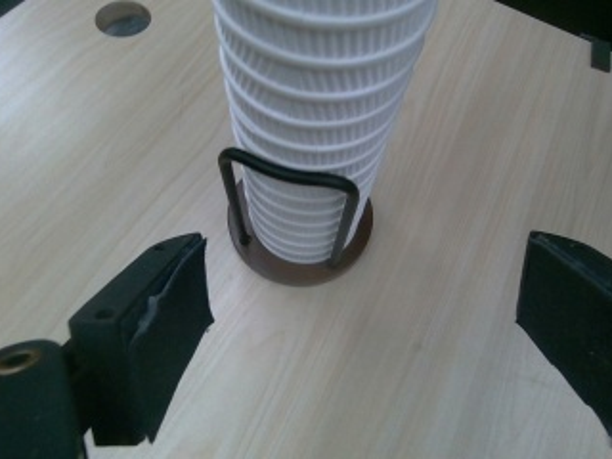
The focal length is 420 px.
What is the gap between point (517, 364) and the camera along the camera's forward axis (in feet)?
0.920

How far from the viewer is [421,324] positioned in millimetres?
290

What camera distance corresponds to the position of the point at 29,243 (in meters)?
0.298

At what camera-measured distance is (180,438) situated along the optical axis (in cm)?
25.2

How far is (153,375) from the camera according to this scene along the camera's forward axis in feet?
0.248

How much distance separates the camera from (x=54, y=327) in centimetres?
27.5

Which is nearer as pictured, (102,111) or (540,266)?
(540,266)

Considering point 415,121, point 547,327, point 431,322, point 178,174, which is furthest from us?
point 415,121

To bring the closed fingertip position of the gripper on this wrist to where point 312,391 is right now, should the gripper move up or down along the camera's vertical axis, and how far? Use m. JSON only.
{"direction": "down", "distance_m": 0.097}

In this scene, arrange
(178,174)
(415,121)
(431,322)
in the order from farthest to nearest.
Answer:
(415,121)
(178,174)
(431,322)

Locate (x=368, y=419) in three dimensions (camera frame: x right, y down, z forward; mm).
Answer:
(40, 121, 261)

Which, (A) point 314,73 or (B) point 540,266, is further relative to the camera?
(A) point 314,73

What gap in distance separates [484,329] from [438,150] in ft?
0.510

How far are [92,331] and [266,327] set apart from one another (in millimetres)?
221

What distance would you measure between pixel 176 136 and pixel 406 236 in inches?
7.95

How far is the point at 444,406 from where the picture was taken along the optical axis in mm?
267

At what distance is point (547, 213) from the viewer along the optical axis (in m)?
0.336

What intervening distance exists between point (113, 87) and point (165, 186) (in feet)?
0.366

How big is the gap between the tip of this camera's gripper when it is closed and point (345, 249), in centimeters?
18.5

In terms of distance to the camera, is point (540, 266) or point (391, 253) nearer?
point (540, 266)

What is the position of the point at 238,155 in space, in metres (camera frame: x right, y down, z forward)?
(-0.031, -0.034, 0.191)

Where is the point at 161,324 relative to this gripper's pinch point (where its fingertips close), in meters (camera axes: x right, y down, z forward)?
(-0.041, 0.010, -0.035)

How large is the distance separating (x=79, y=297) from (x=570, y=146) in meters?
0.422

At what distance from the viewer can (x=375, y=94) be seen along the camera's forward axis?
0.153m

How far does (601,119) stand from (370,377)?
1.105 feet

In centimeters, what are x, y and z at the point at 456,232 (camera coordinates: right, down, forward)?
(11.9, 0.2, 32.2)

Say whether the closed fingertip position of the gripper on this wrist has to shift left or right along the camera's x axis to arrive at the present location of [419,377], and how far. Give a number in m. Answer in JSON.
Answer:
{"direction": "right", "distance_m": 0.062}
